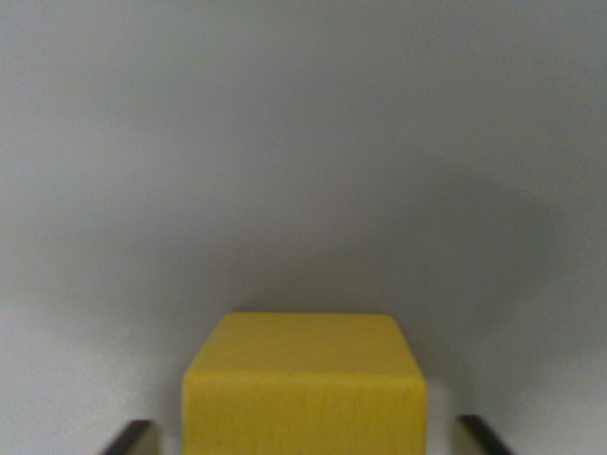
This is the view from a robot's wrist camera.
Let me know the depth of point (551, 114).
Around 0.133 metres
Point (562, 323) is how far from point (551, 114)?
Around 0.050 metres
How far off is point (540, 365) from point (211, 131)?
Around 0.097 metres
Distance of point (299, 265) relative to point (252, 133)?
Around 0.034 metres
